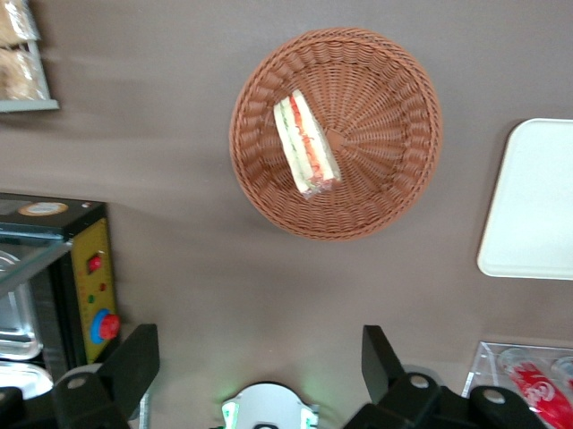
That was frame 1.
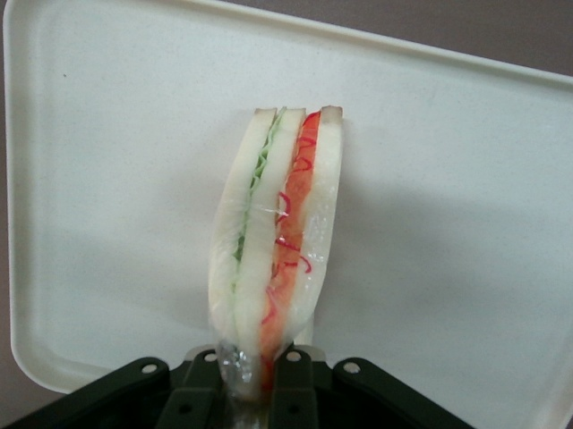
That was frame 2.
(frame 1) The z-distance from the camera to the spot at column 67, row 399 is 9.7 cm.
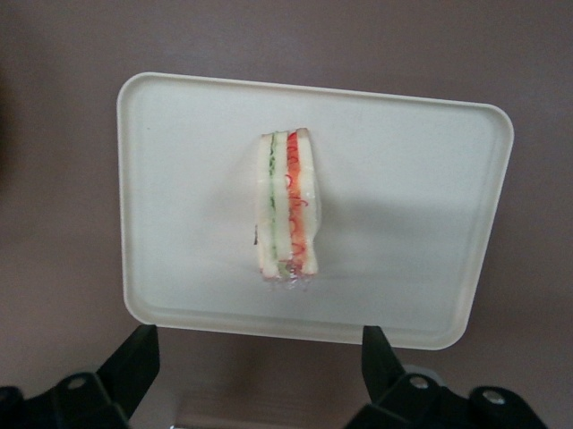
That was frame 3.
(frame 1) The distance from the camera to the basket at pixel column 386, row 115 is 50.6 cm.
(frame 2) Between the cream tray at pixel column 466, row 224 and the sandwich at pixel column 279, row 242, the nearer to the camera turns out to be the sandwich.
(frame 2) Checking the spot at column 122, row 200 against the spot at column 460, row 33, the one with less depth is the spot at column 460, row 33.
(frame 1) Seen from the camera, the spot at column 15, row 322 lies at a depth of 54.8 cm.
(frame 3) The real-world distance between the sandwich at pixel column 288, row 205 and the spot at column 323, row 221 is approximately 6.0 cm.
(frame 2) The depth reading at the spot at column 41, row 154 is 21.0 cm.
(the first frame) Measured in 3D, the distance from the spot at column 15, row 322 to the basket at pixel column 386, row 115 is 65.7 cm.
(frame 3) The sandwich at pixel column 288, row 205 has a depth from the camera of 31.3 cm.
